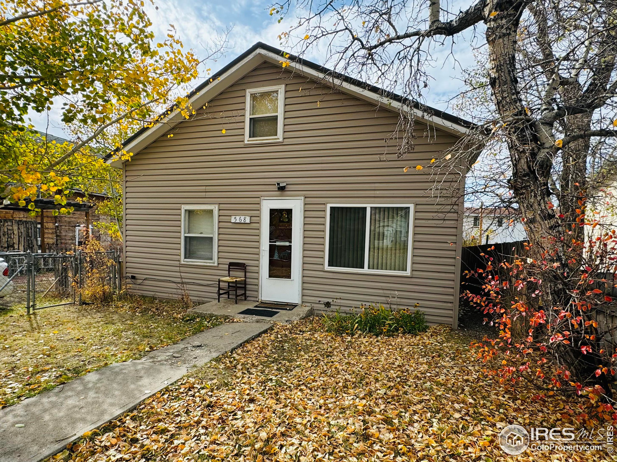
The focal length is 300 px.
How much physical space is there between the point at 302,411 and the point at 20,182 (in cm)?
444

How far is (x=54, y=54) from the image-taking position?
425cm

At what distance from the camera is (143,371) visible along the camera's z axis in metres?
3.90

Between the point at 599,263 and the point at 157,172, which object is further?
the point at 157,172

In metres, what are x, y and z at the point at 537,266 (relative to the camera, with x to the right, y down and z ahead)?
(2.50, 0.39, 3.28)

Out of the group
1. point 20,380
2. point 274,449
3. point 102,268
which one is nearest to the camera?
point 274,449

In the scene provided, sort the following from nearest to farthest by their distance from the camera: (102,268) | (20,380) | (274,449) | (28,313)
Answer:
(274,449) < (20,380) < (28,313) < (102,268)

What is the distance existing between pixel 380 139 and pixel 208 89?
427 cm

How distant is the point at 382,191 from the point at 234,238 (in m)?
3.73

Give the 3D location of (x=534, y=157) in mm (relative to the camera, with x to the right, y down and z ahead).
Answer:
(2731, -890, 3625)

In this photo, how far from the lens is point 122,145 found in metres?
8.06

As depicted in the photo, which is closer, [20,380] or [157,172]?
[20,380]

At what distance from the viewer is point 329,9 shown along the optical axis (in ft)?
15.2

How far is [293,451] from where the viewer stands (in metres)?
2.58

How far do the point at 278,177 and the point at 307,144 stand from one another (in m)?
1.02

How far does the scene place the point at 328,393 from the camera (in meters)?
3.48

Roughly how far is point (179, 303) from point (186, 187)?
9.94ft

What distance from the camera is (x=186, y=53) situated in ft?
21.5

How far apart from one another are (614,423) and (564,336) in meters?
0.83

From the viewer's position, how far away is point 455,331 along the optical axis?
582 centimetres

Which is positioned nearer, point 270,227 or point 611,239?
point 611,239

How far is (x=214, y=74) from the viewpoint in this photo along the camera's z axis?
23.2ft

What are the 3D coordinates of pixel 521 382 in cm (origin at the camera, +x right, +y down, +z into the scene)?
(257, 183, 361)
